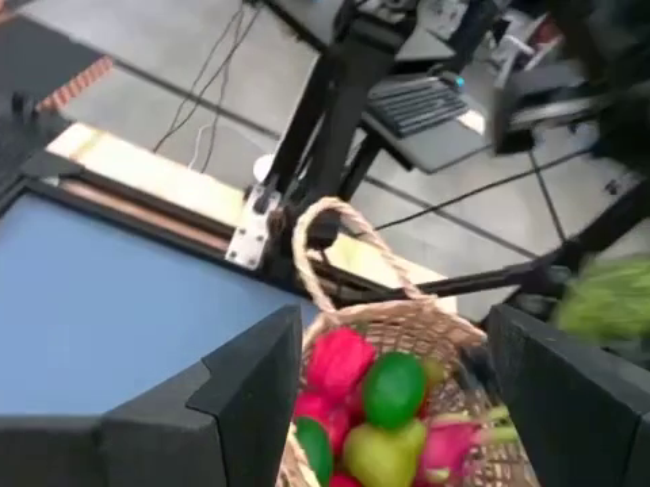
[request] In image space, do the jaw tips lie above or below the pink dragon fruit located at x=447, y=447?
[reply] Above
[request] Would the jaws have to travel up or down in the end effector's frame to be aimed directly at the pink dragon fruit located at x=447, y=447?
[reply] Down
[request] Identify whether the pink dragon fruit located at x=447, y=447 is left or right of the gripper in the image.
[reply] Right
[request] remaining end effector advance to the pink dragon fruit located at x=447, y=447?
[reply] 0.278 m
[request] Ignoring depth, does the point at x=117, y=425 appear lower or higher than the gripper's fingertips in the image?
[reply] Lower
